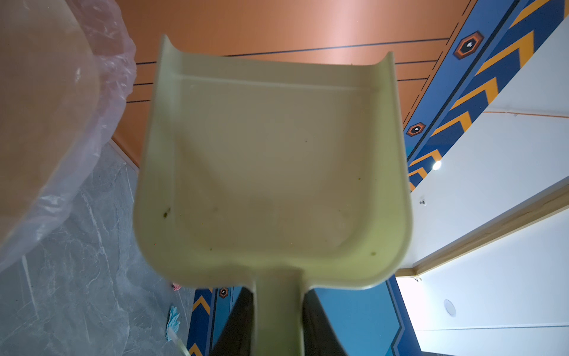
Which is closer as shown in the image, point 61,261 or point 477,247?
point 61,261

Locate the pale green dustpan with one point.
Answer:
[274,172]

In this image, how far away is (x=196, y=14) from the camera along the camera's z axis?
1.080ft

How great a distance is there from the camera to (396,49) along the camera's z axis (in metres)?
0.390

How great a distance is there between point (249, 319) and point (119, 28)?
8.13 inches

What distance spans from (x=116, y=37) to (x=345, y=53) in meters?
0.373

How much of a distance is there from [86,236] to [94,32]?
1.402ft

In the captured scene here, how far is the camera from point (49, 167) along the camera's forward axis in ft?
0.406

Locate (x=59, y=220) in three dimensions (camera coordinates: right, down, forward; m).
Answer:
(-0.133, 0.026, 0.121)

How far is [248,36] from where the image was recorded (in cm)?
35.8

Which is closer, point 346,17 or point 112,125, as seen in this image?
point 112,125

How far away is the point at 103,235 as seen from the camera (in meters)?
0.446

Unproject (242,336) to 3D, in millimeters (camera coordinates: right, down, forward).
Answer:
(-11, 47, 62)

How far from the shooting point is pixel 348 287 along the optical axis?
0.252ft

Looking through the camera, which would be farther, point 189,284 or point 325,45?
point 325,45

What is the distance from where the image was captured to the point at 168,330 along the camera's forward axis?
0.654m

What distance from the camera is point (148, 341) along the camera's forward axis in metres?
0.567

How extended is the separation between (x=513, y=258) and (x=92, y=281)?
8.174ft
